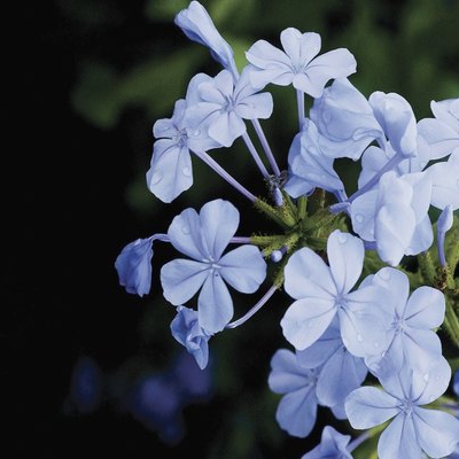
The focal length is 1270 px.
How much distance lies between the flower head at (210,263) and the flower petal at (215,303), point to point, in cm? 0.8
How much distance lies between pixel (311,174) and pixel (225,123), point to point, in cm? 2.0
How much distance lies between pixel (324,99) and pixel (397,199), point to point, in cm? 3.3
